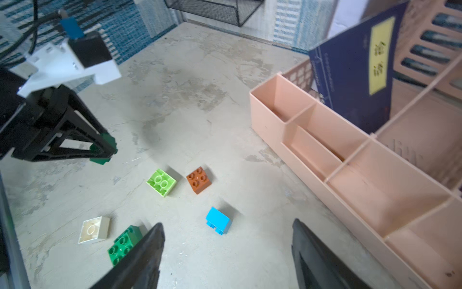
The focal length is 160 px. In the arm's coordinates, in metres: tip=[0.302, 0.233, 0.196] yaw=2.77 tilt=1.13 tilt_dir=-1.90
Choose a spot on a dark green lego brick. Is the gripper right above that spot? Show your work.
Dark green lego brick: at (130, 237)
Spot straight below the gripper: (239, 261)
Offset right in the image ≈ -0.155 m
Offset up in the image ≈ 0.024 m
Image right, in the arm's axes = (cos(yaw), sin(yaw)) = (cos(2.77), sin(2.77)) = (-0.932, 0.363)
Image up, in the arm's axes = (-sin(yaw), cos(yaw)) = (-0.363, -0.932)
Move = offset right · image right + offset up · image up = -0.155 · (-0.932, 0.363) + 0.024 · (-0.363, -0.932) = (0.136, -0.079) m
Target = tip + move = (0.302, 0.233) + (0.136, -0.079) = (0.438, 0.154) m
Distance to move = √(0.136² + (-0.079)²) = 0.157 m
Lined up (within 0.02 m)? 0.157 ≥ 0.02, so no
